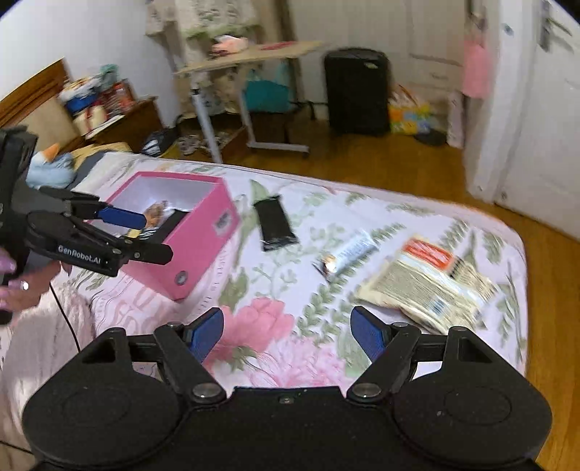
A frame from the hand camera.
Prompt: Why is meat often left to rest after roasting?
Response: Resting helps the meat hold on to its juices when it is sliced.

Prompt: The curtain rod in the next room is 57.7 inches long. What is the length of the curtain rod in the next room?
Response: 57.7 inches

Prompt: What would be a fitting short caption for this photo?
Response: Gripper over a flower-patterned tablecloth

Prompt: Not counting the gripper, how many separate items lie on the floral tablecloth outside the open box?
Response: There are three items outside the box.

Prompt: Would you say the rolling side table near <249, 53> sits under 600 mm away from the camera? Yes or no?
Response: No

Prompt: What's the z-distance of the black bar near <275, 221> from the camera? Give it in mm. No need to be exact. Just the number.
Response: 499

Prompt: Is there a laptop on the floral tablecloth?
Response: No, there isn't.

